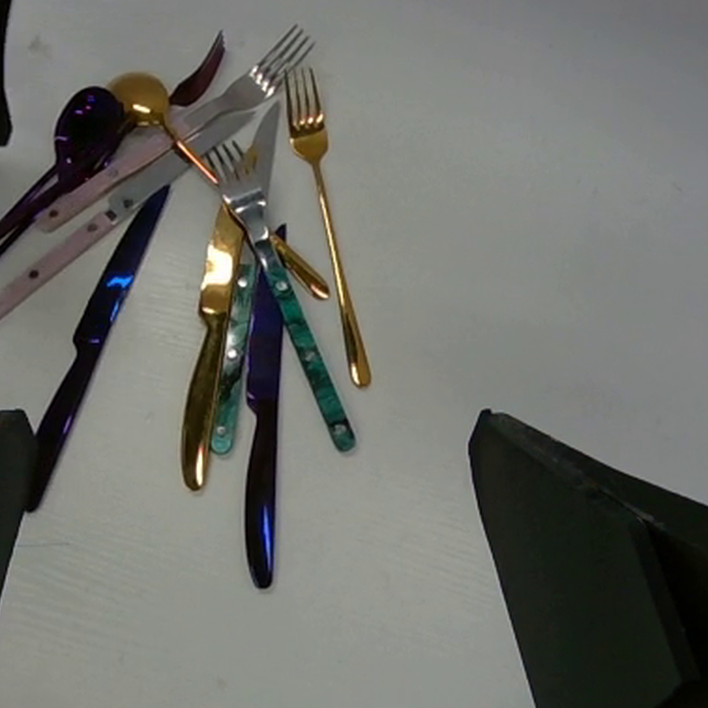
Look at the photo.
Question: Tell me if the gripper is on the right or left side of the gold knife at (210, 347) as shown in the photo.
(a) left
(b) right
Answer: (b)

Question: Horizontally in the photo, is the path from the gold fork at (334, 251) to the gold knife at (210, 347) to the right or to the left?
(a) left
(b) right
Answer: (a)

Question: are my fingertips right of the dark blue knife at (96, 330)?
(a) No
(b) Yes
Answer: (b)

